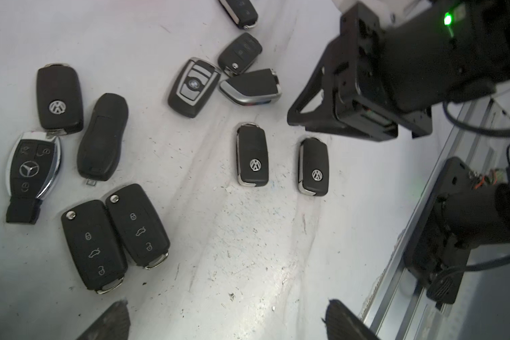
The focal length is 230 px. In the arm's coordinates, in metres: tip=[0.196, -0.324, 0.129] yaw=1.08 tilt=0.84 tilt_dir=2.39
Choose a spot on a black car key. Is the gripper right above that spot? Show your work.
Black car key: at (91, 239)
Spot straight below the gripper: (186, 287)
Gap right in the picture ≈ -0.078 m
Gap up in the picture ≈ 0.035 m
Picture right, in the arm's axes = (cos(yaw), sin(yaw)) = (cos(1.08), sin(1.08)) = (0.471, 0.882)
Picture up, in the arm's axes = (-sin(yaw), cos(yaw)) = (-0.882, 0.471)
Move = gap right × picture right + gap up × picture up = -0.078 × (0.471, 0.882) + 0.035 × (-0.882, 0.471) = (-0.068, -0.052) m
New position = tip + move = (0.196, -0.324) + (-0.068, -0.052) = (0.128, -0.376) m
Distance to move = √((-0.068)² + (-0.052)²) = 0.086 m
Lined up (within 0.02 m)? 0.086 ≥ 0.02, so no
